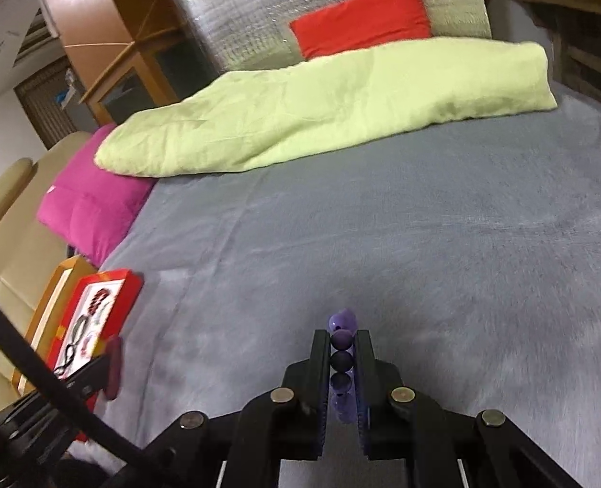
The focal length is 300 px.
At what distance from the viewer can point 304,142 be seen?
1.444 ft

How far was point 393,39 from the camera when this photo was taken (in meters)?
0.64

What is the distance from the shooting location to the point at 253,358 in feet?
0.76

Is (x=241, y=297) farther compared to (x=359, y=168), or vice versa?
(x=359, y=168)

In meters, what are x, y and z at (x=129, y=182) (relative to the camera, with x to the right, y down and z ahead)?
(-0.407, -0.148, 0.601)

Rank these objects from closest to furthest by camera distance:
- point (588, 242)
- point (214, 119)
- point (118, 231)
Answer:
point (588, 242)
point (214, 119)
point (118, 231)

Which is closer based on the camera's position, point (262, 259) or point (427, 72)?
point (262, 259)

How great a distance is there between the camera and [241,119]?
17.98 inches

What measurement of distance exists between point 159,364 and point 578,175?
0.50 metres

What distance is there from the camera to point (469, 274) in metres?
0.20

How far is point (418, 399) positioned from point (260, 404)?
0.04m

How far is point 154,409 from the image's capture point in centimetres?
23.8

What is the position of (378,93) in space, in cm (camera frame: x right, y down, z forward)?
(11.1, -23.0, 39.3)

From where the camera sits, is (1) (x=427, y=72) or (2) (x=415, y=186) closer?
(2) (x=415, y=186)

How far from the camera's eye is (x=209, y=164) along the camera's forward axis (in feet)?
1.65

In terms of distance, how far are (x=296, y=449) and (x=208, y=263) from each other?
32.0 centimetres

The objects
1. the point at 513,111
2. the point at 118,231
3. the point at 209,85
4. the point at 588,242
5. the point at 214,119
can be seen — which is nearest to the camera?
the point at 588,242

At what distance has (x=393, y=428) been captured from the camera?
6.0 cm

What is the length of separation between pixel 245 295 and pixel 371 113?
307mm

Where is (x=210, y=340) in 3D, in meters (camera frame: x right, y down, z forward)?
(-0.089, 0.091, 0.266)

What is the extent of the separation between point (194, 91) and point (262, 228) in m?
0.90

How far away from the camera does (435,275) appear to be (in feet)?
0.69

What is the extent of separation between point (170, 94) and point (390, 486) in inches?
44.89
